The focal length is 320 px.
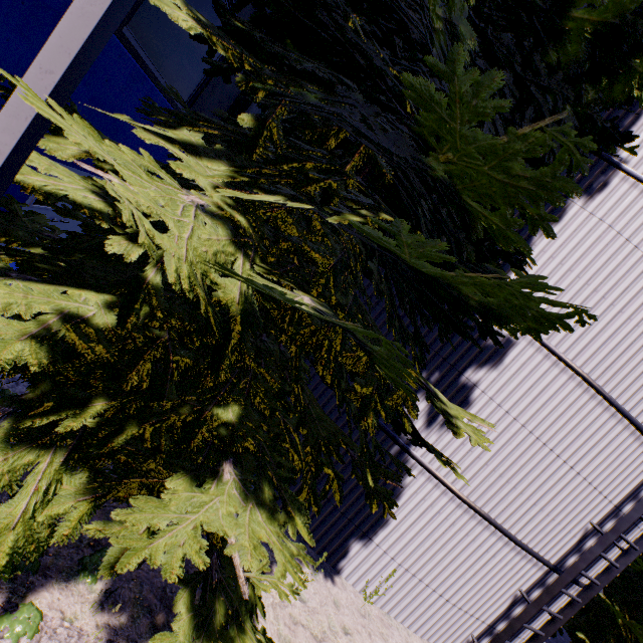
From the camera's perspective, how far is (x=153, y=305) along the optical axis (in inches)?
121

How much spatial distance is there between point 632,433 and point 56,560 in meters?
8.97

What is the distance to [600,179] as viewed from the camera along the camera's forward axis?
221 inches

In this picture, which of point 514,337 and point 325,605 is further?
point 325,605

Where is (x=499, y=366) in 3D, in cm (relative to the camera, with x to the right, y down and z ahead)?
(325, 81, 586)

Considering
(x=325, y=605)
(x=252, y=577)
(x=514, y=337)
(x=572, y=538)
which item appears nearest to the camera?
(x=252, y=577)

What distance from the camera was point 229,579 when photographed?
144 inches

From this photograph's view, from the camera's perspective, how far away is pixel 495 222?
2.90 metres

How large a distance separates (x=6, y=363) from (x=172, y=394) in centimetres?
138

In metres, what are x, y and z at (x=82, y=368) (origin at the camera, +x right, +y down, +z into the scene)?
(-2.72, 0.53, 3.67)

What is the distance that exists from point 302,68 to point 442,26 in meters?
2.70

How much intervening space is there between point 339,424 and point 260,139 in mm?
5072

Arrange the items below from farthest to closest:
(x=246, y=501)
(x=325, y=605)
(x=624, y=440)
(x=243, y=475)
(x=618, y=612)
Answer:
(x=618, y=612)
(x=624, y=440)
(x=325, y=605)
(x=243, y=475)
(x=246, y=501)

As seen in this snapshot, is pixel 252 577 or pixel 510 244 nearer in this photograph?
pixel 252 577

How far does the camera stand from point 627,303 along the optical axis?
559 cm

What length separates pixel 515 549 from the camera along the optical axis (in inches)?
246

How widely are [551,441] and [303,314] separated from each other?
17.9 ft

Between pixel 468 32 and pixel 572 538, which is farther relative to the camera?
pixel 572 538

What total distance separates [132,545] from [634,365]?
304 inches

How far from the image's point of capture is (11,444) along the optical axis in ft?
9.24

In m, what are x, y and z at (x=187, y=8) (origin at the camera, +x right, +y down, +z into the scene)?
(-1.42, -3.30, 3.39)

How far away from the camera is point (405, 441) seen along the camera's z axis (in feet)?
20.0

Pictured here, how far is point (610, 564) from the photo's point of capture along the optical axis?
20.9 ft
